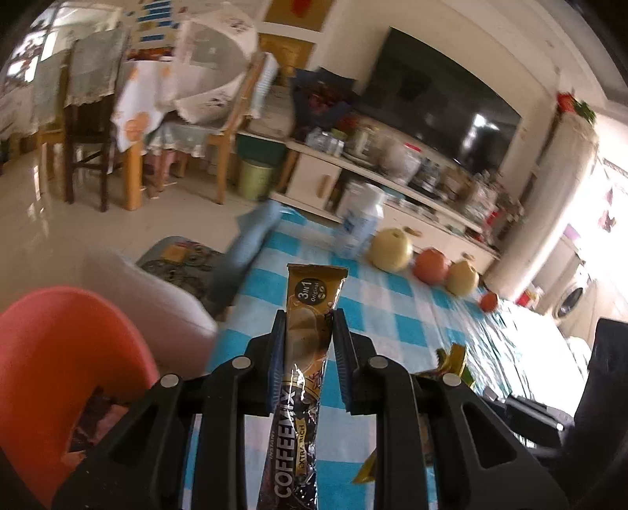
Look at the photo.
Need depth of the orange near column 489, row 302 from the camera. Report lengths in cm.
about 45.0 cm
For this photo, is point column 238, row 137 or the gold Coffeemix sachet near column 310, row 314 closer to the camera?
the gold Coffeemix sachet near column 310, row 314
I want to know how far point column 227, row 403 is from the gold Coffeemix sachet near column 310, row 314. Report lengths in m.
about 0.064 m
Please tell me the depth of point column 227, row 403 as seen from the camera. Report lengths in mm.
about 57 mm
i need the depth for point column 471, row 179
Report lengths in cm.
about 140.9 cm
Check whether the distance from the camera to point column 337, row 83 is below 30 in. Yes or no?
no
